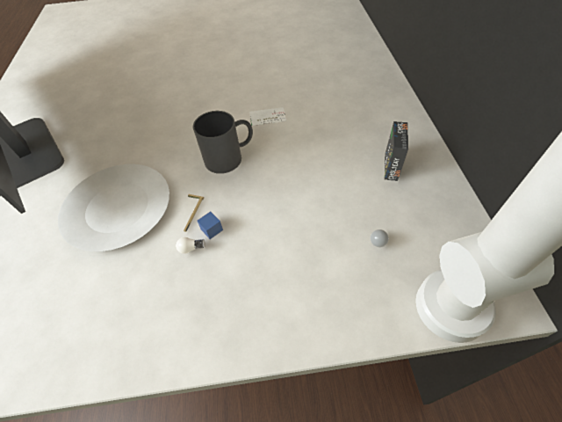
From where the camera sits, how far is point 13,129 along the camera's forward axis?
0.777m

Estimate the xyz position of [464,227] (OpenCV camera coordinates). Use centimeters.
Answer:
(34.0, 3.0, 64.4)

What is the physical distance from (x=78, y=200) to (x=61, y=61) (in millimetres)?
608

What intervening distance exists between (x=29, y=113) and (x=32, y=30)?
0.493 meters

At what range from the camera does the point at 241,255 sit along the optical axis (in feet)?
2.072

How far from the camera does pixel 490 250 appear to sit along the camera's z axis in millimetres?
384

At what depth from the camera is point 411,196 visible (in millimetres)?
692

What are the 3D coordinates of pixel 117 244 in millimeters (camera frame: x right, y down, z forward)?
(-303, 62, 642)

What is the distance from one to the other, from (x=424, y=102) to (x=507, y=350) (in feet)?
1.847

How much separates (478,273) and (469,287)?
0.031 meters

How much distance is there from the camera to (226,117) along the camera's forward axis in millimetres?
723

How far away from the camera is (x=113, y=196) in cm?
72.4

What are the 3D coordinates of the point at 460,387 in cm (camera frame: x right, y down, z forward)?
(44.4, 43.5, 85.8)

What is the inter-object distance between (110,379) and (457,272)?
51.3 centimetres

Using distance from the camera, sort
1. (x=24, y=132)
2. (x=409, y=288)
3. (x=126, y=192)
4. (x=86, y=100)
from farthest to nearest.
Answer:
(x=86, y=100) > (x=24, y=132) > (x=126, y=192) > (x=409, y=288)

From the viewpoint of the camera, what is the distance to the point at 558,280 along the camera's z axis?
0.513 metres

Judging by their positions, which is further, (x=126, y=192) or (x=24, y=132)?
(x=24, y=132)

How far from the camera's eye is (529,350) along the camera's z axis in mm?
594

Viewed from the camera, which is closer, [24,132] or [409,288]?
[409,288]

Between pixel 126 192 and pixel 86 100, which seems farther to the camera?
pixel 86 100

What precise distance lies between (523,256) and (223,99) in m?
0.759

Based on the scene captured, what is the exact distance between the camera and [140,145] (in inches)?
32.23

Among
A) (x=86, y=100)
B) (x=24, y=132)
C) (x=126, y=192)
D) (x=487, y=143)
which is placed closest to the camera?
(x=487, y=143)
